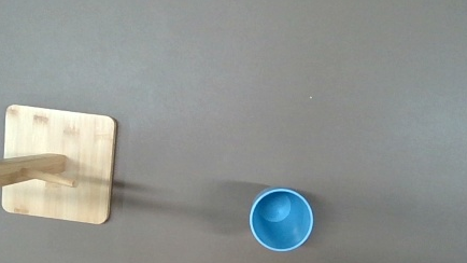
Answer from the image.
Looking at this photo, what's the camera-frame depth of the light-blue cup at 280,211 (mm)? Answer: 620
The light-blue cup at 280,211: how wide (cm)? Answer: 8.9
